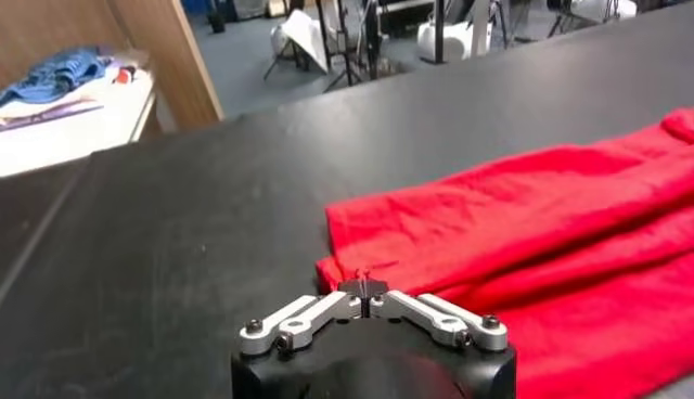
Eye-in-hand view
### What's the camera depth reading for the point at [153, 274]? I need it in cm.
31.5 cm

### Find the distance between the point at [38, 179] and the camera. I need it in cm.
49.6 cm

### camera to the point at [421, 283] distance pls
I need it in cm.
26.1 cm

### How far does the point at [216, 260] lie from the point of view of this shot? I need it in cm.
31.9 cm

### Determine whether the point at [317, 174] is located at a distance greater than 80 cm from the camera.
No

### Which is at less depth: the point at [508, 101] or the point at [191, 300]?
The point at [191, 300]

